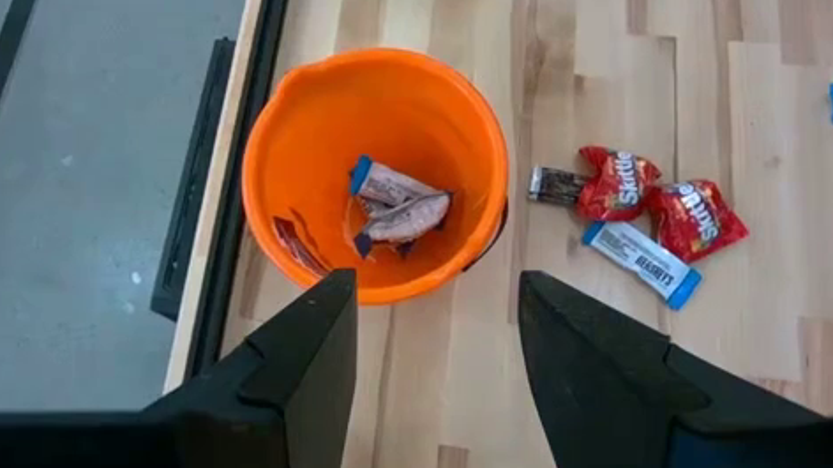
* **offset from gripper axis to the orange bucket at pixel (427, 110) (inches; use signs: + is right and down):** 0.7, 1.1
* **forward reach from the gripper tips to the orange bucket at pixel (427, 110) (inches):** 12.1
